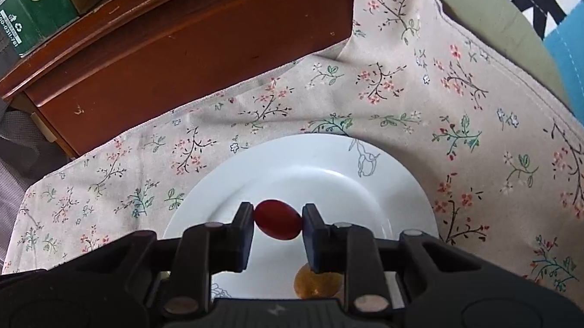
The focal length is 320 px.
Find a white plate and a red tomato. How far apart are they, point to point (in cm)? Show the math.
White plate: at (356, 183), depth ≈ 23.0 cm
Red tomato: at (274, 215), depth ≈ 13.6 cm
Difference across the image ≈ 6.0 cm
Depth difference = 23.0 - 13.6 = 9.4 cm
Distance = √(difference across the image² + depth difference²) = √(6.0² + 9.4²) = 11.2 cm
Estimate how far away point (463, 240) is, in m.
0.177
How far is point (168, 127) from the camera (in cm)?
35.8
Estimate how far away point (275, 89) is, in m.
0.351
